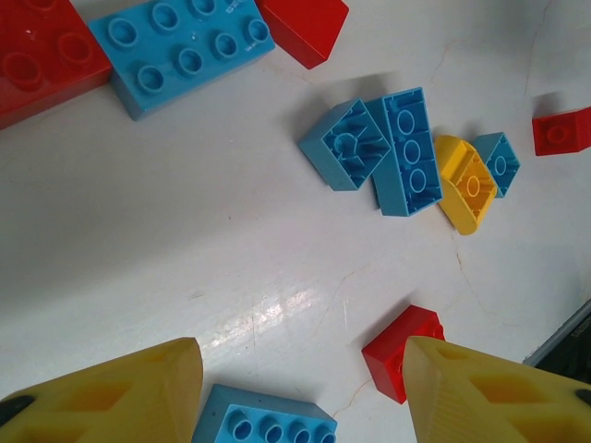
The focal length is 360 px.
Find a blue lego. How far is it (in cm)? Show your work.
Pixel: (407, 184)
Edges: (390, 95), (412, 213)
Size in the image = √((412 - 390)² + (213 - 95)²) = 120 px
Physical size ≈ 6.3 cm
Depth = focal length × physical size / size in the image = 360 × 6.3 / 120 = 18.9 cm
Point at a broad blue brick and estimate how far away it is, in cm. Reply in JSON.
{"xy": [169, 46], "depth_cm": 12.9}
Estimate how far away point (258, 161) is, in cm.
17.1
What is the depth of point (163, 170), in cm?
14.8
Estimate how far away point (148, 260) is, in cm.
14.7
